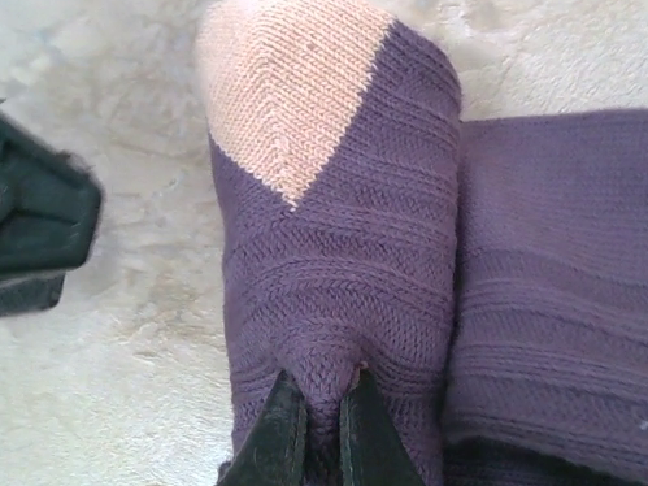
Question: Which is farther out, the spot at x=138, y=5 or the spot at x=616, y=246? Answer in a sentence.
Answer: It's the spot at x=138, y=5.

Question: In the actual world, the spot at x=608, y=448 is how far from the spot at x=570, y=339? Report lengths in mm. Tell me briefly.
Answer: Straight line: 20 millimeters.

Question: Please tell me the depth of the spot at x=321, y=464 as seen from the camera. Report lengths in mm. Answer in a sentence.
Answer: That's 79 millimeters.

Question: depth from camera for the spot at x=608, y=448
Report lengths in mm. Tell me briefly.
Answer: Around 90 millimeters.

Question: Estimate how far from the lens the spot at x=35, y=233 is. Report lengths in mm. Answer in a sentence.
Answer: It's 80 millimeters away.

Question: What's the camera depth reading for the spot at x=87, y=222? Report lengths in mm. Answer in a sentence.
Answer: I'd say 84 millimeters.

Question: The spot at x=138, y=5 is how far from the spot at x=616, y=246? Report lengths in mm. Answer in a sentence.
Answer: I'd say 207 millimeters.

